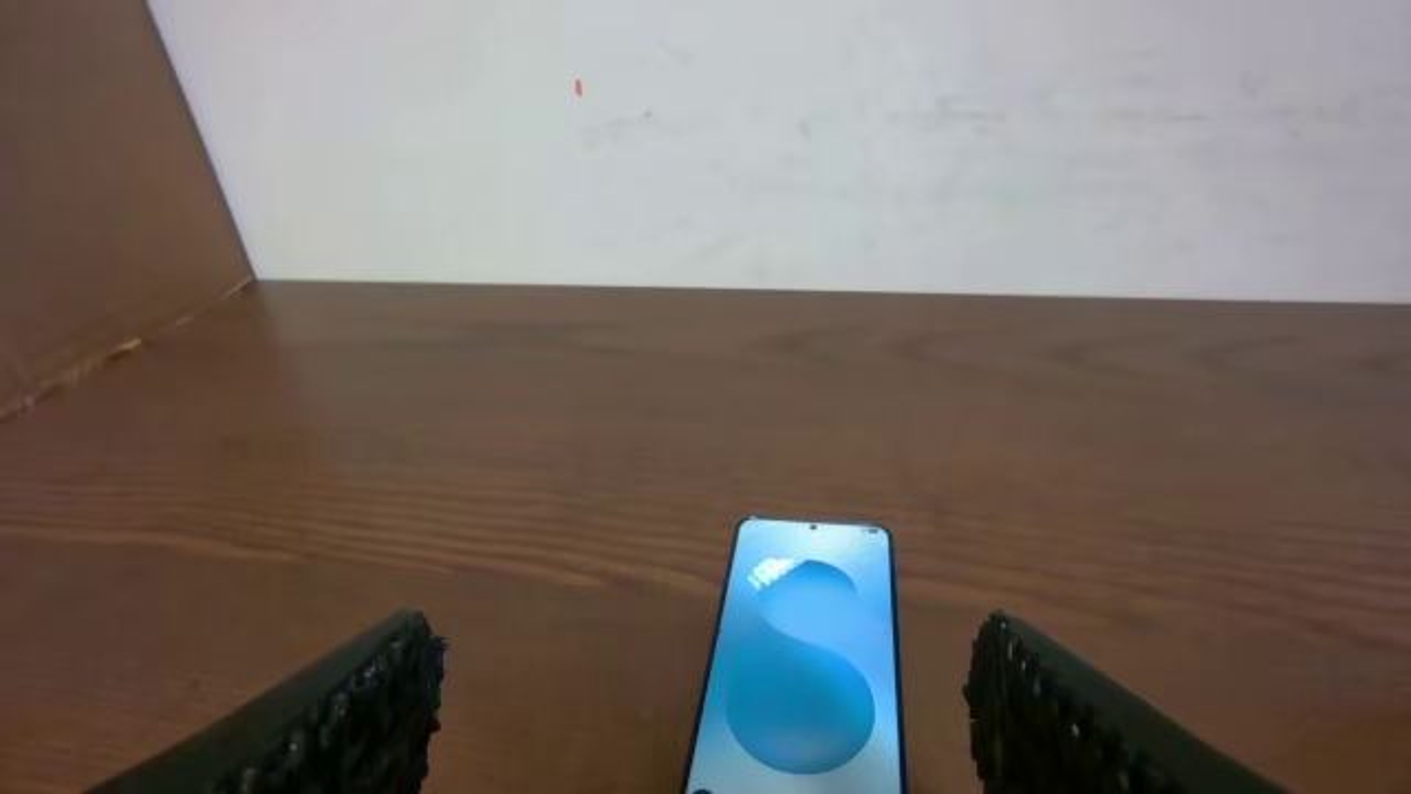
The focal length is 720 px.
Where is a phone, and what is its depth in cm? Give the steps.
Pixel: (801, 693)
Opposite edges: (711, 656), (898, 656)
Size in pixels = 898 − 711 = 187 px
True size ≈ 7.4 cm
Depth = focal length × true size / size in pixels = 720 × 7.4 / 187 = 28.5 cm
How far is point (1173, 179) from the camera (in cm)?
53.1
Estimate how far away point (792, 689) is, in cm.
27.2
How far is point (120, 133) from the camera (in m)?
0.554
